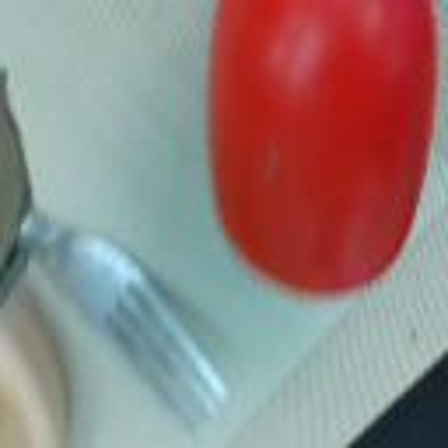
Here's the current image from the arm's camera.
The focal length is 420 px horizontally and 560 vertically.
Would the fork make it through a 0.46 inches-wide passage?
No
